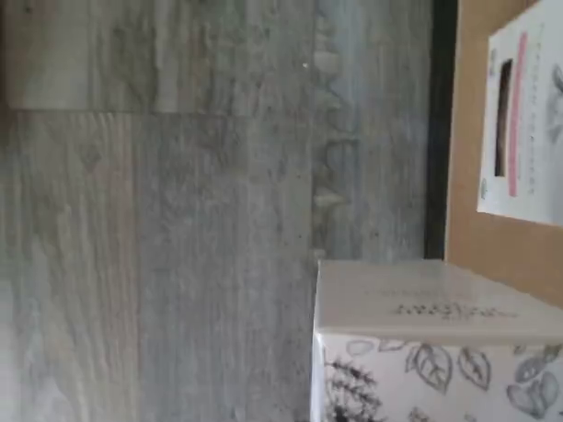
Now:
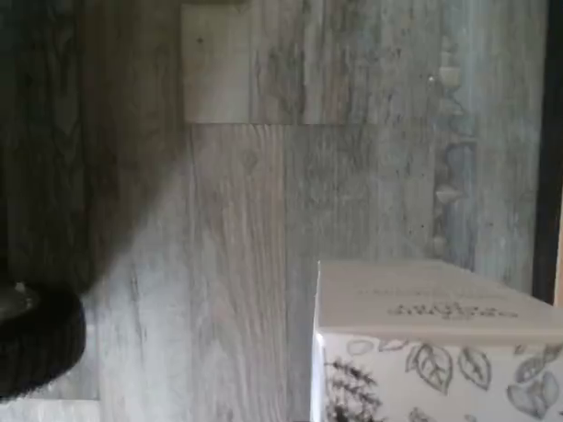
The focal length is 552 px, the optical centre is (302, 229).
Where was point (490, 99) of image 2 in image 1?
[372, 91]
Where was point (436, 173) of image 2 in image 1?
[314, 174]
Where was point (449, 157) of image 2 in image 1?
[328, 157]
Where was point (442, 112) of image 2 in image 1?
[318, 104]
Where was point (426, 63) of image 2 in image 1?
[299, 47]
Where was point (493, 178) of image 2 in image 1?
[377, 182]
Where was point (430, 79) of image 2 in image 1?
[305, 66]
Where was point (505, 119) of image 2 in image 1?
[389, 114]
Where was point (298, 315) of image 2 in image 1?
[153, 344]
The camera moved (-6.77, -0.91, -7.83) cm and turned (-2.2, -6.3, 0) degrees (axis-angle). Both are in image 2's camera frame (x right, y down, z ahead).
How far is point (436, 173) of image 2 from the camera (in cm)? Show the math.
Match in image 1: (314, 174)
Lens distortion: small
Corrected for the turn = (314, 174) rotated by (2.2, 6.3, 0) degrees = (375, 152)
Parallax in x = 375 - 436 = -61 px
Pixels from centre = 375 - 302 = 73 px
Depth = (focal length * move right - pixels from centre * move ahead) / parallax = (552 * (-6.77) - 73 * (-7.83)) / (-61) = (-3737.04 - (-571.59)) / (-61) = -3165.45 / (-61) = 51.9 cm
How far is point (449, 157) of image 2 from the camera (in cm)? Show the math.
Match in image 1: (328, 157)
Lens distortion: small
Corrected for the turn = (328, 157) rotated by (2.2, 6.3, 0) degrees = (390, 134)
Parallax in x = 390 - 449 = -59 px
Pixels from centre = 390 - 302 = 88 px
Depth = (focal length * move right - pixels from centre * move ahead) / parallax = (552 * (-6.77) - 88 * (-7.83)) / (-59) = (-3737.04 - (-689.04)) / (-59) = -3048 / (-59) = 51.7 cm
